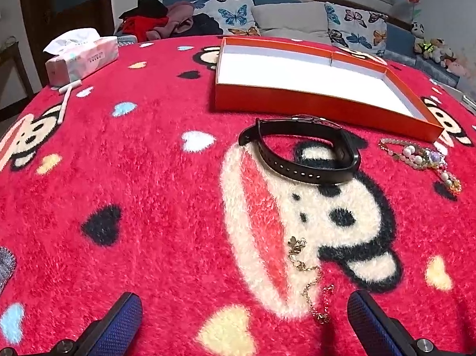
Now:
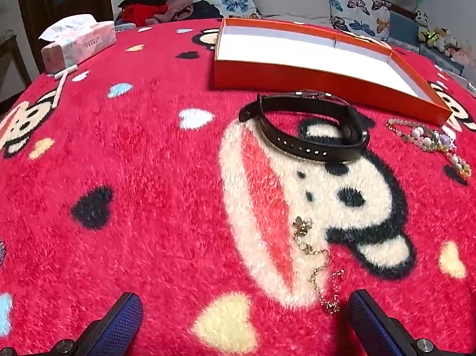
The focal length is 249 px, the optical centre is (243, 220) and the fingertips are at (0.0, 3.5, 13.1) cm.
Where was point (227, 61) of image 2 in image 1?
[227, 85]
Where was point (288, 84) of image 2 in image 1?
[285, 108]
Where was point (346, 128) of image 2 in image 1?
[339, 151]
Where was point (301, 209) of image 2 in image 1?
[295, 229]
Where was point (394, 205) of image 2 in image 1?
[383, 224]
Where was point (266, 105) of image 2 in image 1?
[264, 129]
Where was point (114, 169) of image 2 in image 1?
[121, 189]
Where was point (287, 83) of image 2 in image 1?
[284, 107]
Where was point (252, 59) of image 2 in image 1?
[251, 83]
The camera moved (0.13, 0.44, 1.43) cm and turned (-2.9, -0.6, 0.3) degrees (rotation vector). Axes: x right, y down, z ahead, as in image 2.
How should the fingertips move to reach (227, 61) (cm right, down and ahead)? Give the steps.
In image 1: (227, 85)
Lens distortion: too large to triangulate
Estimated depth ≈ 18.9 cm
Right of the camera ≈ -1.5 cm
Down from the camera ≈ -14.3 cm
Offset = (right, down, depth) − fingertips = (-1.5, -14.3, 18.9) − (0.0, 3.5, 13.1) = (-1.5, -17.8, 5.8) cm
If I closed now, would that point be between the fingertips? no
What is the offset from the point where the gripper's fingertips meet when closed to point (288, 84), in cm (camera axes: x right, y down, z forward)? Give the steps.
In image 1: (285, 108)
Lens distortion: too large to triangulate
Estimated depth ≈ 21.1 cm
Right of the camera ≈ 4.3 cm
Down from the camera ≈ -13.2 cm
Offset = (right, down, depth) − fingertips = (4.3, -13.2, 21.1) − (0.0, 3.5, 13.1) = (4.3, -16.7, 8.0) cm
If I closed now, would that point be between the fingertips? no
